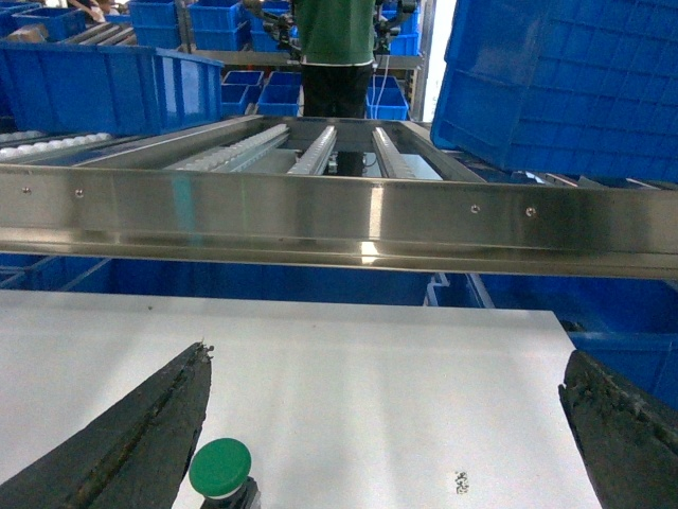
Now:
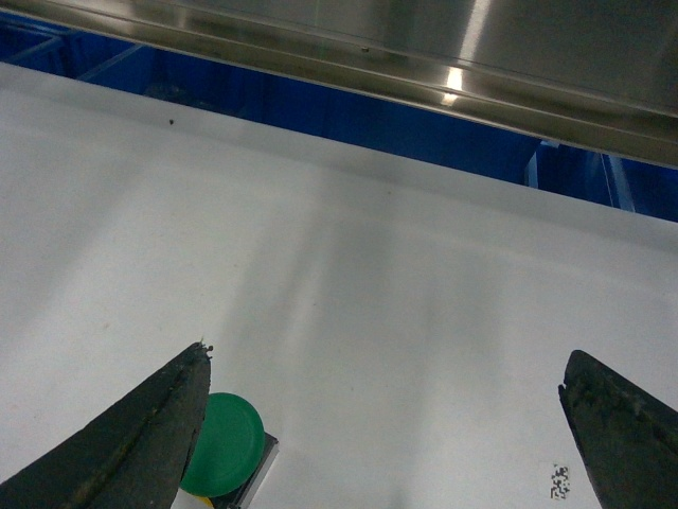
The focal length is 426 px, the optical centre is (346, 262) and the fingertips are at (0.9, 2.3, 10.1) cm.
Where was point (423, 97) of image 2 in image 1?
[334, 260]
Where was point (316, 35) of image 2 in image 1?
[244, 236]
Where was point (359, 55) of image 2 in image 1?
[278, 243]
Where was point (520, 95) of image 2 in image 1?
[409, 250]
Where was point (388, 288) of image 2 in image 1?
[321, 385]
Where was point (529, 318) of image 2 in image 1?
[423, 385]
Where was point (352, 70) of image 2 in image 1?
[276, 252]
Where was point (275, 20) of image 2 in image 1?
[213, 231]
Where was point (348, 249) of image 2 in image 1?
[289, 366]
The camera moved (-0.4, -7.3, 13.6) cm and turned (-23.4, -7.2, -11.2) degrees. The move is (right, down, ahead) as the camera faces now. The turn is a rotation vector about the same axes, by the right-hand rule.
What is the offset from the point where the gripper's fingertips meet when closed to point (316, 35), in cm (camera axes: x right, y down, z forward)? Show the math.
Same point in image 1: (244, 236)
Lens distortion: small
Without the rotation = (244, 236) rotated by (23.4, 7.2, 11.2) degrees = (316, 33)
Shift in y = 33 - 35 = -2 px, too small to triangulate
Estimated depth: about 27.6 cm
Right of the camera = (x - centre x) * depth / focal length = (316 - 346) * 27.6 / 426 = -1.9 cm
Down from the camera = (y - centre y) * depth / focal length = (35 - 262) * 27.6 / 426 = -14.7 cm
Offset = (right, down, depth) - fingertips = (-1.9, -14.7, 27.6) - (0.9, 2.3, 10.1) = (-2.8, -17.0, 17.5) cm
Between the fingers? no
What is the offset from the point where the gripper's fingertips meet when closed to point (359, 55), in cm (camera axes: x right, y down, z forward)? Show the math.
Same point in image 1: (278, 243)
Lens distortion: small
Without the rotation = (278, 243) rotated by (23.4, 7.2, 11.2) degrees = (352, 48)
Shift in x = 352 - 359 = -7 px, too small to triangulate
Estimated depth: about 27.9 cm
Right of the camera = (x - centre x) * depth / focal length = (359 - 346) * 27.9 / 426 = 0.9 cm
Down from the camera = (y - centre y) * depth / focal length = (55 - 262) * 27.9 / 426 = -13.6 cm
Offset = (right, down, depth) - fingertips = (0.9, -13.6, 27.9) - (0.9, 2.3, 10.1) = (0.0, -15.9, 17.8) cm
Between the fingers? no
